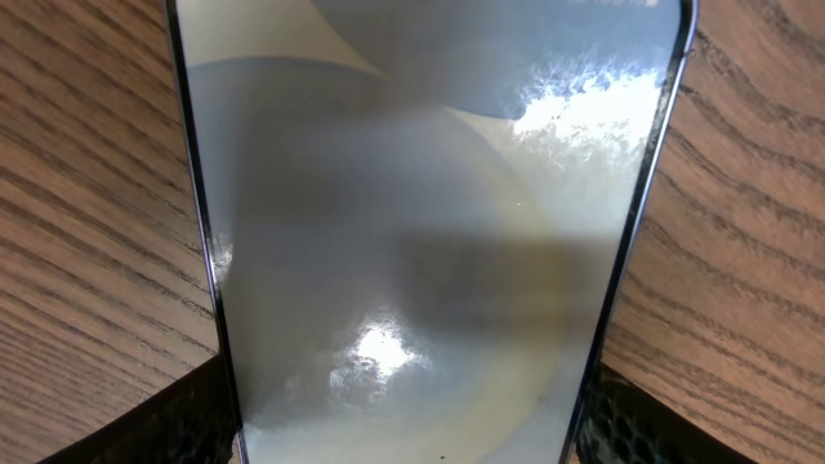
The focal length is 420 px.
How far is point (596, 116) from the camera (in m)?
0.07
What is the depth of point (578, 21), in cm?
6.2
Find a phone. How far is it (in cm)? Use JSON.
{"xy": [426, 134], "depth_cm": 6.8}
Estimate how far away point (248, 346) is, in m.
0.08
